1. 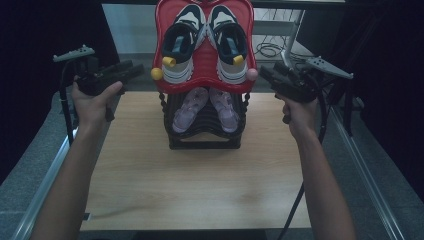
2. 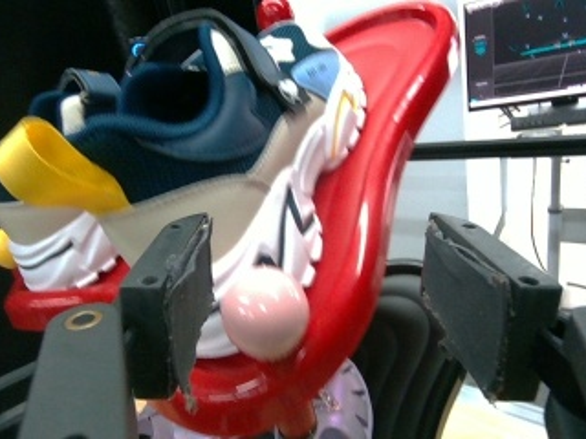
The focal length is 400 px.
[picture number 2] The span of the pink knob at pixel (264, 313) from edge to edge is 3 cm.
